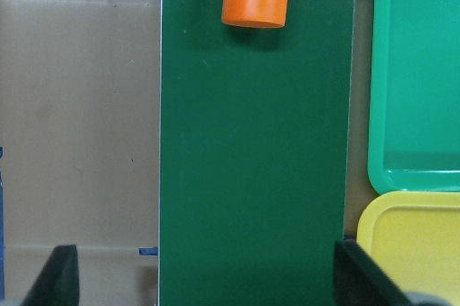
**Question:** Up or down in the image: which way must the yellow tray at pixel <408, 230> move to reach the green tray at pixel <415, 104>?
**Answer:** up

**Question:** Which way in the frame, right or left, does the green tray at pixel <415, 104> need to be nudged to align with the gripper?
**Answer:** left

**Question:** to line up with the yellow tray at pixel <408, 230>, should the gripper go left or right?
**Answer:** right

